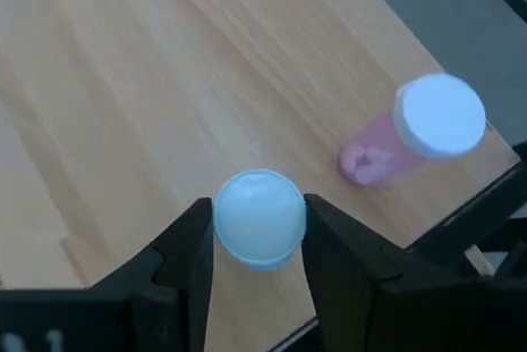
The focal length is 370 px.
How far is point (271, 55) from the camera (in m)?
0.185
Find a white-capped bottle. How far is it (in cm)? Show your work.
Position in the image: (258, 217)
Edge pixels: (226, 182), (294, 250)
Apparent span = sqrt((294 - 226)^2 + (250 - 182)^2) = 96 px
Physical span ≈ 2.6 cm
Depth = focal length * physical span / apparent span = 370 * 2.6 / 96 = 10.0 cm
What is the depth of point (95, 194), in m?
0.161
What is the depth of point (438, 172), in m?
0.171
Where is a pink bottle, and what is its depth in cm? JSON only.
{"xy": [417, 132], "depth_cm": 11.0}
